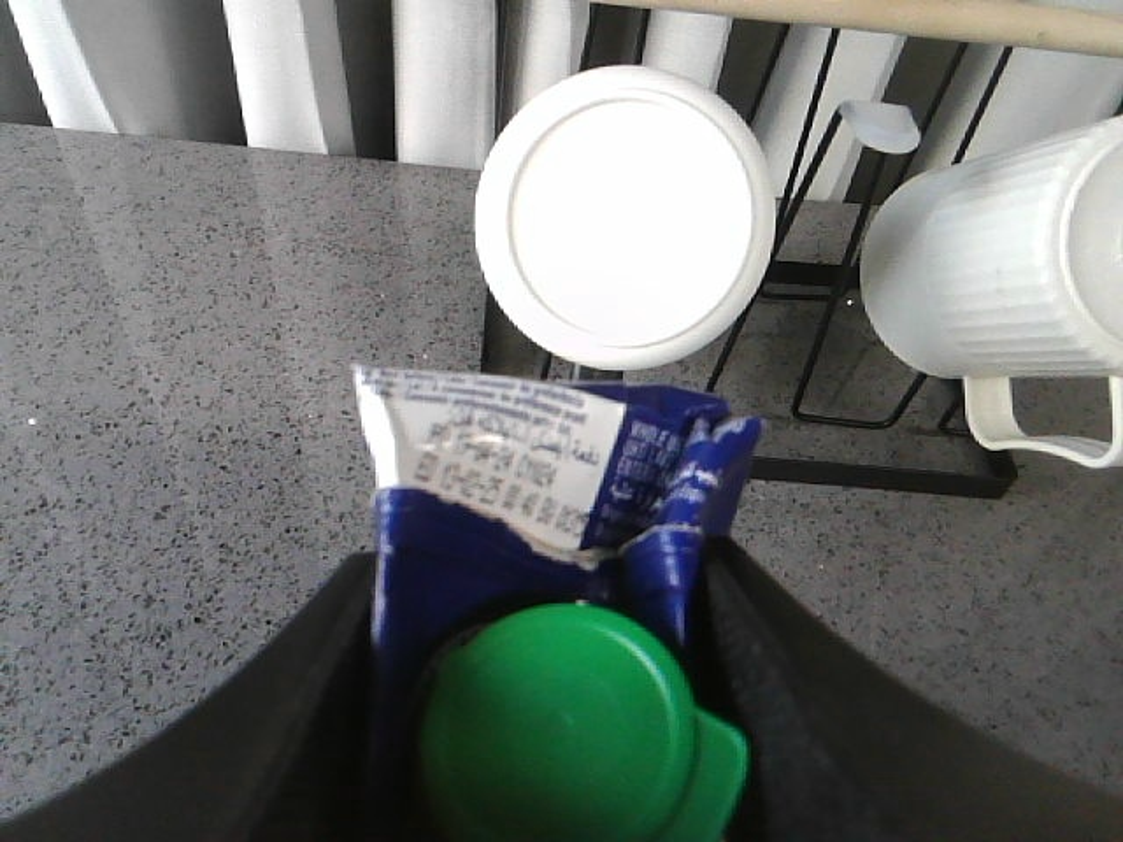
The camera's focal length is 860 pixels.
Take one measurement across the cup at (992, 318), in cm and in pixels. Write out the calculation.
Real size: about 10.7 cm
Endpoints: (992, 155), (992, 448)
Size in pixels = 448 - 155 = 293 px
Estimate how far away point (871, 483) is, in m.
0.368
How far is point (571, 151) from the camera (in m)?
0.247
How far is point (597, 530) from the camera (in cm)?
10.6
